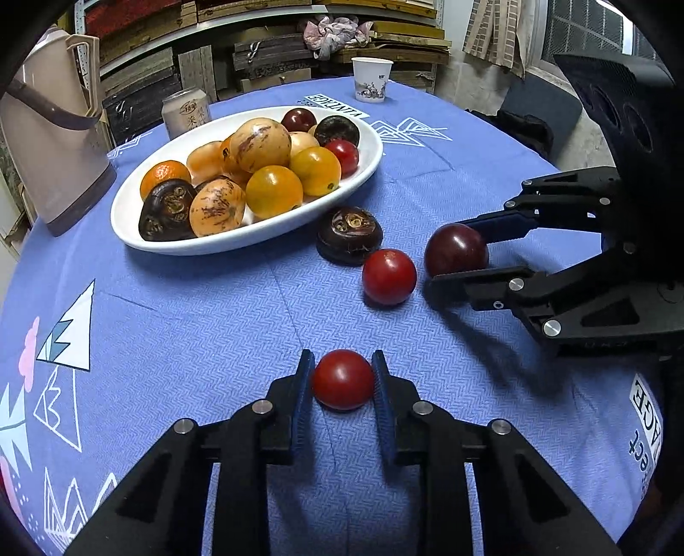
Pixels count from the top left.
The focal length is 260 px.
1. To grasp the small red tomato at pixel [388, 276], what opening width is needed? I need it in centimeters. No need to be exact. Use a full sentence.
The real-world width of the small red tomato at pixel [388, 276] is close to 3 cm.
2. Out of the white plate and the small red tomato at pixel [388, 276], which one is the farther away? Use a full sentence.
Of the white plate and the small red tomato at pixel [388, 276], the one with the larger depth is the white plate.
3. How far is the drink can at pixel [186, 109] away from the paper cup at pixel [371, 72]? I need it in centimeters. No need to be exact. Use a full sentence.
The segment joining the drink can at pixel [186, 109] and the paper cup at pixel [371, 72] has a length of 30 cm.
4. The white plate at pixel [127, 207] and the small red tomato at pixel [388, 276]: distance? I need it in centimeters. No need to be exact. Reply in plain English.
Straight-line distance, the white plate at pixel [127, 207] to the small red tomato at pixel [388, 276]: 23 cm.
